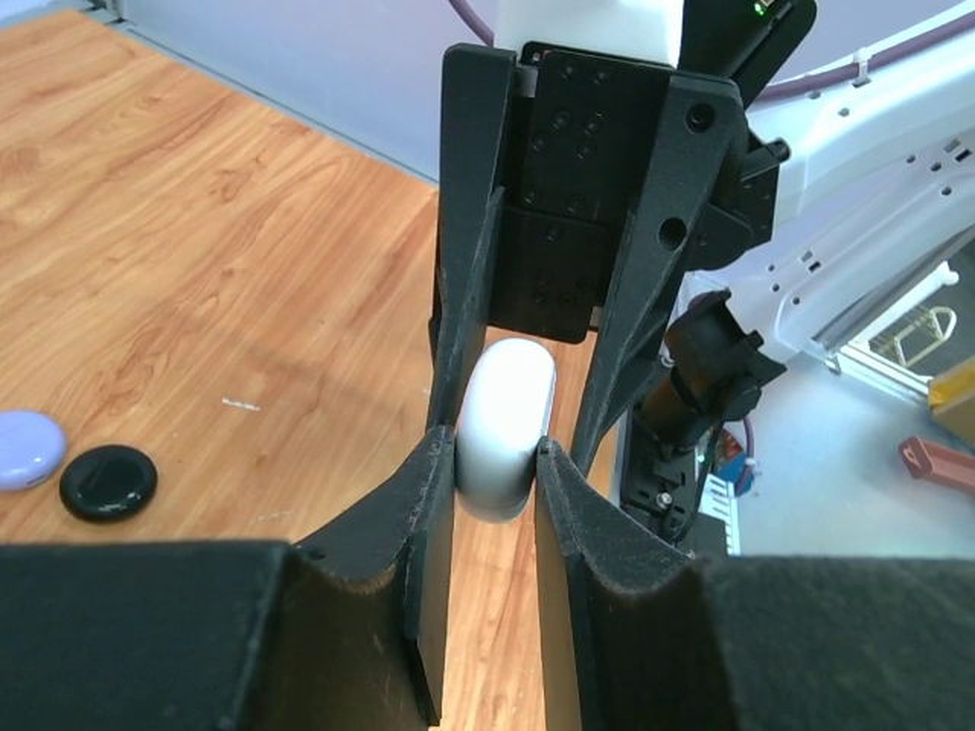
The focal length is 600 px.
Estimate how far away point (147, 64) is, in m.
0.638
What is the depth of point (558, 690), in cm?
8.7
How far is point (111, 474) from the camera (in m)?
0.345
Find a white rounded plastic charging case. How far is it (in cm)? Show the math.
Location: (505, 399)
Edge pixels: (477, 516), (527, 339)
Size in the image = √((527 − 477)² + (516 − 339)²) = 184 px
Real size ≈ 4.6 cm
Distance from the camera = focal length × real size ÷ size in the image = 600 × 4.6 ÷ 184 = 15.0 cm
